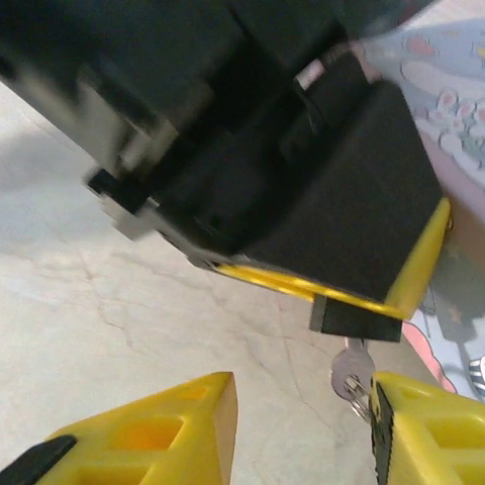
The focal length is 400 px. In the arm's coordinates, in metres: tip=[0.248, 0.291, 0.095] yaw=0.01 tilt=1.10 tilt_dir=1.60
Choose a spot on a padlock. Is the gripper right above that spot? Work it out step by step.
Padlock: at (355, 317)
Where the gripper would land: (309, 454)
Offset right in the image ≈ 0.016 m
Offset up in the image ≈ 0.026 m
Image right, in the arm's axes = (cos(yaw), sin(yaw)) = (cos(0.01), sin(0.01)) = (1.000, 0.010)
Image up, in the arm's axes = (-sin(yaw), cos(yaw)) = (-0.010, 1.000)
Move = offset right × image right + offset up × image up = 0.016 × (1.000, 0.010) + 0.026 × (-0.010, 1.000) = (0.016, 0.026) m
Goal = tip + move = (0.248, 0.291) + (0.016, 0.026) = (0.264, 0.317) m
Length of the move = √(0.016² + 0.026²) = 0.031 m
Lined up (within 0.02 m)? 0.031 ≥ 0.02, so no
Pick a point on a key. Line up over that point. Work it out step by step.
Key: at (352, 364)
Where the gripper would land: (309, 454)
Offset right in the image ≈ 0.015 m
Offset up in the image ≈ 0.015 m
Image right, in the arm's axes = (cos(yaw), sin(yaw)) = (cos(0.01), sin(0.01)) = (1.000, 0.010)
Image up, in the arm's axes = (-sin(yaw), cos(yaw)) = (-0.010, 1.000)
Move = offset right × image right + offset up × image up = 0.015 × (1.000, 0.010) + 0.015 × (-0.010, 1.000) = (0.015, 0.015) m
Goal = tip + move = (0.248, 0.291) + (0.015, 0.015) = (0.263, 0.306) m
Length of the move = √(0.015² + 0.015²) = 0.021 m
Already lined up (within 0.02 m)? 0.021 ≥ 0.02, so no
